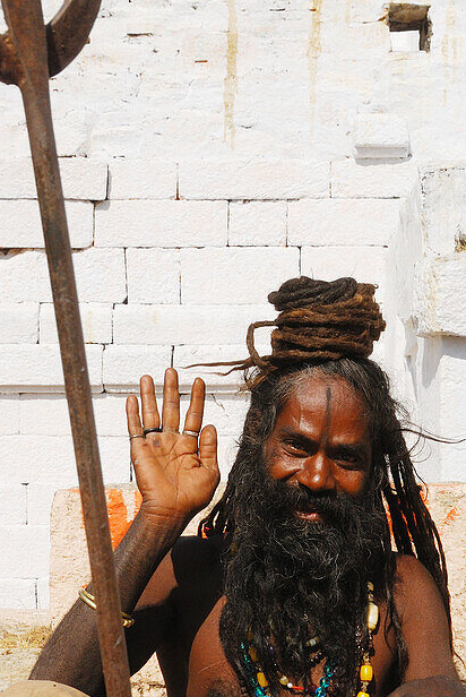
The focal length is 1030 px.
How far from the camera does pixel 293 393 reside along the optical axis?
2815mm

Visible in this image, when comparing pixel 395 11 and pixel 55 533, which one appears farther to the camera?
pixel 395 11

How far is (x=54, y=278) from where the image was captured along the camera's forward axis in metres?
1.11

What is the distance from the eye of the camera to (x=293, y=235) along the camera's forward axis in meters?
7.56

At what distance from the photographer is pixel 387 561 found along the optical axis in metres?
2.81

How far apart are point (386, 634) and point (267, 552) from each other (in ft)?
1.28

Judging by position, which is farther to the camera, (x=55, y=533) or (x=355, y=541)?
(x=55, y=533)

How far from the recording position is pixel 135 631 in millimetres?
2736

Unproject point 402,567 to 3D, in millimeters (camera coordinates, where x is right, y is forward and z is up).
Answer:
(473, 2831, -613)

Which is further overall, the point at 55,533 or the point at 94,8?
the point at 55,533

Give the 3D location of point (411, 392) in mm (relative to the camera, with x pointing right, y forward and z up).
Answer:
(1100, 6309, -268)

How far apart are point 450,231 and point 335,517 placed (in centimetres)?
316

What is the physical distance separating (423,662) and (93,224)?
553 cm

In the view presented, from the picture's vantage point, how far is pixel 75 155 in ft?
25.4

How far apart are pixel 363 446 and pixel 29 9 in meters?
1.83

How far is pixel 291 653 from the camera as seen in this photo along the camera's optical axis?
8.79 ft

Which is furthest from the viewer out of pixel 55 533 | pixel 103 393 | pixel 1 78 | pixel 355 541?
pixel 103 393

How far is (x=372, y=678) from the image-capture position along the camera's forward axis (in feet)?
8.75

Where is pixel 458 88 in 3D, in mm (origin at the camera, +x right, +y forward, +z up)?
(1708, 7878, 1955)

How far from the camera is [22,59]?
1.11m

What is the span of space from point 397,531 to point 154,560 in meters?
0.86

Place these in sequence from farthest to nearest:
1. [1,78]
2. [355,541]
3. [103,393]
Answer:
[103,393]
[355,541]
[1,78]

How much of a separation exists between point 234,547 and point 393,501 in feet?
1.68
